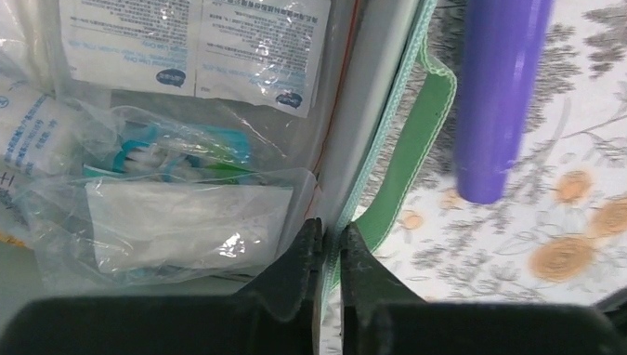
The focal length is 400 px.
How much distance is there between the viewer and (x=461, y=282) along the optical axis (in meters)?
0.261

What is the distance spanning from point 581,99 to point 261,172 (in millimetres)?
164

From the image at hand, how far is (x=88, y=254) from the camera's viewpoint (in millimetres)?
188

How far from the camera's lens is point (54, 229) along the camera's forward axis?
0.188m

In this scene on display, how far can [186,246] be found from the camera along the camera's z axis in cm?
18.9

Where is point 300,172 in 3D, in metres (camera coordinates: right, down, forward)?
(-0.006, -0.003, 0.196)

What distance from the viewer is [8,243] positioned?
0.217m

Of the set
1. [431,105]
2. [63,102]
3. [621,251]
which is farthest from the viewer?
[621,251]

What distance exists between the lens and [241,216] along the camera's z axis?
7.41 inches

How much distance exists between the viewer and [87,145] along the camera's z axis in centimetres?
18.6

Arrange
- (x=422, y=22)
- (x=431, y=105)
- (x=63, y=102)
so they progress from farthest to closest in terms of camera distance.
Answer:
(x=63, y=102) → (x=431, y=105) → (x=422, y=22)

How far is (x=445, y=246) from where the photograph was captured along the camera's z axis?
24.5 centimetres

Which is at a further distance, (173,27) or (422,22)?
(173,27)

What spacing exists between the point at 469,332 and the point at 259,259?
0.557ft

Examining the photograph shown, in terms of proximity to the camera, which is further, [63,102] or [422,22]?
[63,102]

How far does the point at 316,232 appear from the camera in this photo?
12.8cm

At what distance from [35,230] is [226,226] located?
8.7cm

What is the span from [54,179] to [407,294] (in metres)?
0.168

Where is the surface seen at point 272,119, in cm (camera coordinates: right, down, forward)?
(-1.9, -2.8, 19.3)

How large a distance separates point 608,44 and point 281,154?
16.3 cm

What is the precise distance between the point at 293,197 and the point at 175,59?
0.080 metres

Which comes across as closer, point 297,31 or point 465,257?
point 297,31

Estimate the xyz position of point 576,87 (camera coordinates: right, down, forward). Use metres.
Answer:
(0.130, -0.044, 0.188)
